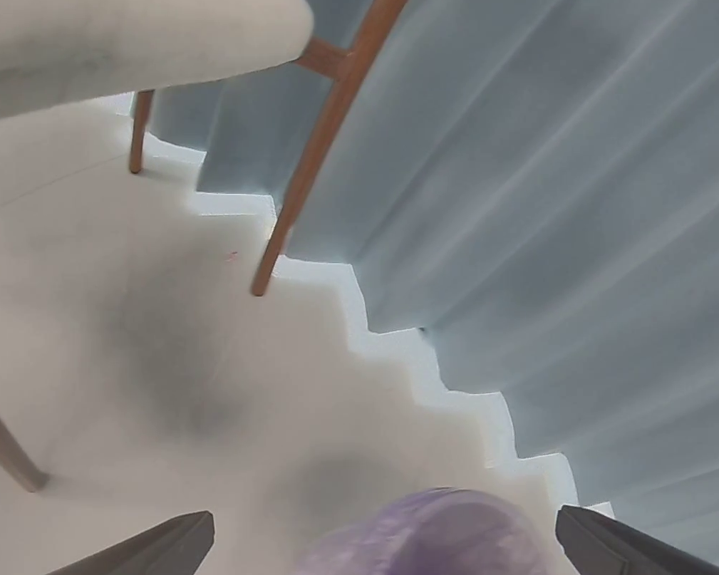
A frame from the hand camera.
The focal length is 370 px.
Question: Depth of the surface at (x=86, y=106) from the viewer?
1. 33.0 centimetres 2. 66.8 centimetres
Answer: 2

Question: Distance of the surface at (x=608, y=177) from the lens?
1. 69.0 centimetres 2. 43.4 centimetres
Answer: 2

Question: Using depth, how far is the surface at (x=293, y=196) from the surface at (x=608, y=177)?
1. 152.5 centimetres 2. 79.9 centimetres 3. 291.4 centimetres 4. 41.8 centimetres
Answer: 4

Question: Guess how far the surface at (x=280, y=477) is from the lens.
1. 20.4 centimetres 2. 44.6 centimetres
Answer: 2

Question: Which object lies further away from the lens, the surface at (x=417, y=394) or the surface at (x=293, y=196)?
1. the surface at (x=293, y=196) 2. the surface at (x=417, y=394)
Answer: 2

